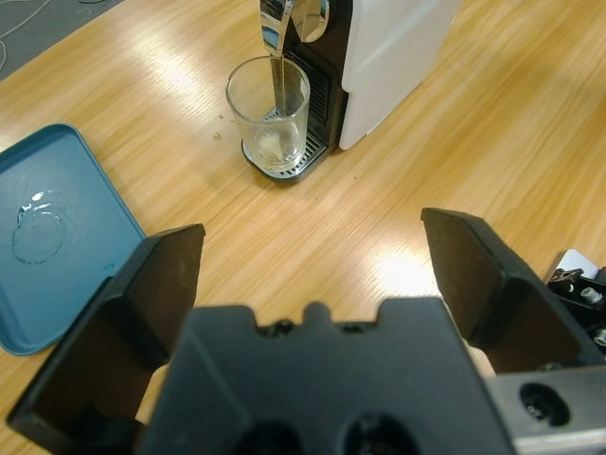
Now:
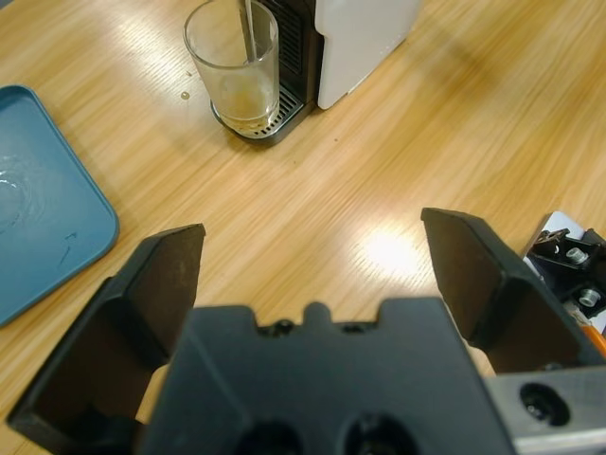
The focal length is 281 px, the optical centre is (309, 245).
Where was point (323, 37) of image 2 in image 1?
[348, 93]
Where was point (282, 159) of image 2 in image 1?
[305, 196]
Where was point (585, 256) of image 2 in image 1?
[599, 296]
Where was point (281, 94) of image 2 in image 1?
[307, 139]
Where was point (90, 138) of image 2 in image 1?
[129, 175]
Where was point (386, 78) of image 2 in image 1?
[403, 119]
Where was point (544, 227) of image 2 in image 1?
[559, 265]
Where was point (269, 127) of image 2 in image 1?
[294, 168]
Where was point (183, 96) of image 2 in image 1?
[215, 136]
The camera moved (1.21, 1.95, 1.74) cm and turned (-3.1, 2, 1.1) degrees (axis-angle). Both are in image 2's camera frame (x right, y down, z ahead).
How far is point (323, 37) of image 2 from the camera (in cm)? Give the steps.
In image 1: (348, 93)
Lens distortion: small
With the camera's turn undone = (348, 93) rotated by (3.1, -2, -1.1) degrees = (336, 73)
Disparity in y = 73 - 37 = 36 px
Pixels from centre = 73 - 245 = -172 px
Depth = (focal length * move down - pixels from centre * move ahead) / disparity = (281 * 1.95 - (-172) * 1.74) / 36 = (547.95 - (-299.28)) / 36 = 847.23 / 36 = 23.5 cm
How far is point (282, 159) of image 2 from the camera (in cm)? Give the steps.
In image 1: (305, 196)
Lens distortion: small
With the camera's turn undone = (305, 196) rotated by (3.1, -2, -1.1) degrees = (294, 180)
Disparity in y = 180 - 159 = 21 px
Pixels from centre = 180 - 245 = -65 px
Depth = (focal length * move down - pixels from centre * move ahead) / disparity = (281 * 1.95 - (-65) * 1.74) / 21 = (547.95 - (-113.1)) / 21 = 661.05 / 21 = 31.5 cm
